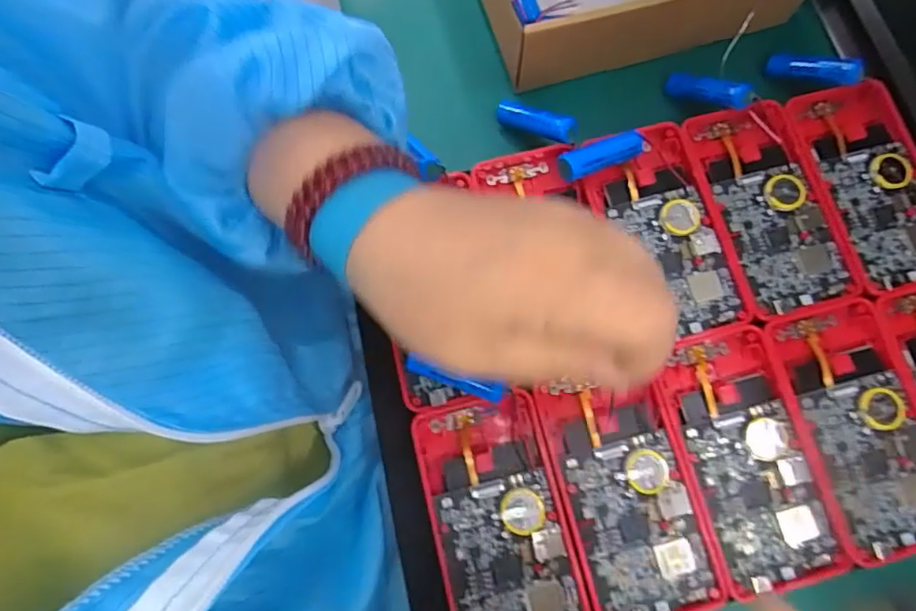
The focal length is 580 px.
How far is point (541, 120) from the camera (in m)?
0.332
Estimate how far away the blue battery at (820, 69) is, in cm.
34.8
